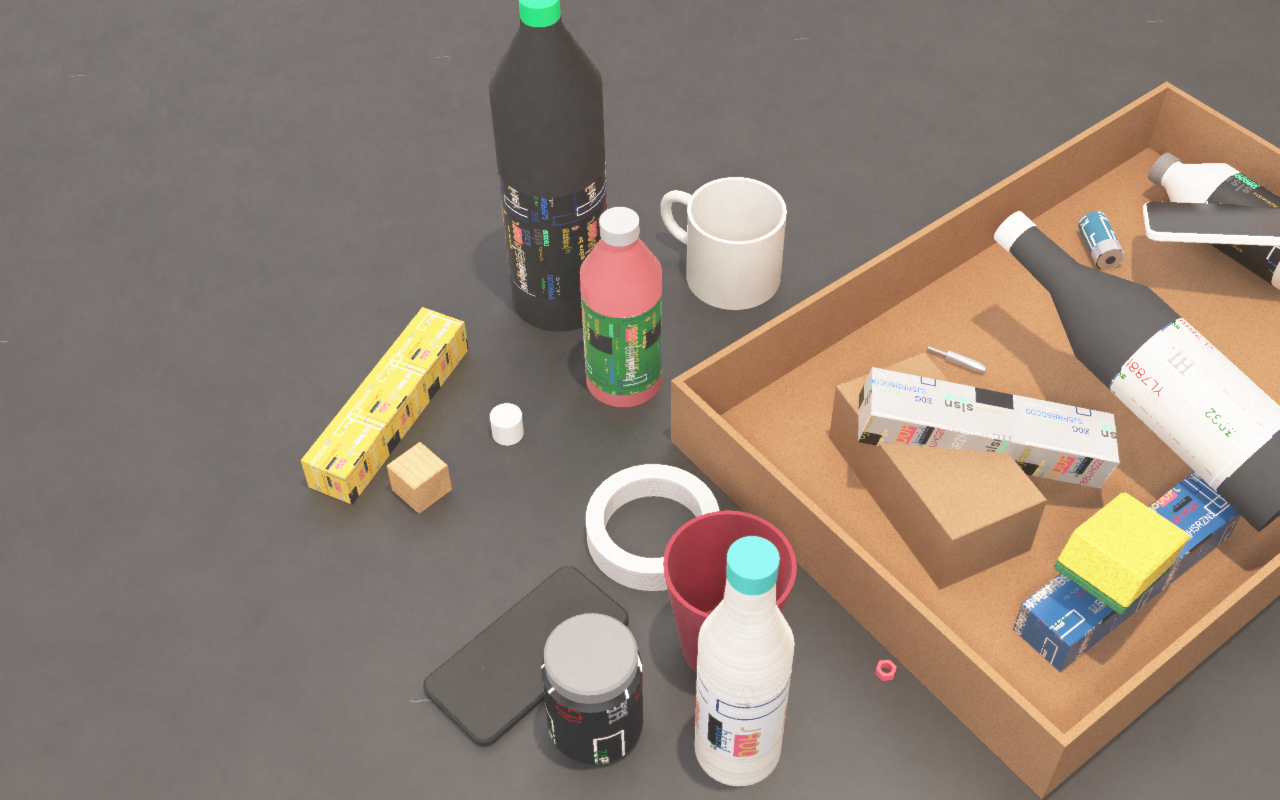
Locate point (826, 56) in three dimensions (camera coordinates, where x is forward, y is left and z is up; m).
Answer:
(1.531, -0.196, 0.360)

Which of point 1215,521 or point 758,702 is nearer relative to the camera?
point 758,702

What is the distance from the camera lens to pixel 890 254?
48.36 inches

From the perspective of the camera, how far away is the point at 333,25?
1577 mm

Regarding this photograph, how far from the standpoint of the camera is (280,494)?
1.165m

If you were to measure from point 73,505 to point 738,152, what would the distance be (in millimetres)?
692

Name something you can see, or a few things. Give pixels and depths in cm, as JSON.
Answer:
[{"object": "jar", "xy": [593, 688], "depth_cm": 93.8}, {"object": "box", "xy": [941, 491], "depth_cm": 107.4}]

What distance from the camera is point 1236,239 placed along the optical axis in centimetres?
122.6

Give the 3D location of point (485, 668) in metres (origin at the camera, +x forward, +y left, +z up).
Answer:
(1.051, 0.111, -0.193)

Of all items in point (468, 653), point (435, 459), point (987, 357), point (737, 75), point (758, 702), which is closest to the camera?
point (758, 702)

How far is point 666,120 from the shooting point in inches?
57.70

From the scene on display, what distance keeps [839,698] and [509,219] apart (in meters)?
0.468

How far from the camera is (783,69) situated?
1518 millimetres

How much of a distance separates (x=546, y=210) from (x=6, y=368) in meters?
0.494

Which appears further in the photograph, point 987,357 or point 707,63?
point 707,63

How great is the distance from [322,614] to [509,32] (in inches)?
28.96

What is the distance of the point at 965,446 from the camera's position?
109.6 centimetres

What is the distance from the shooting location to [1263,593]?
3.435ft
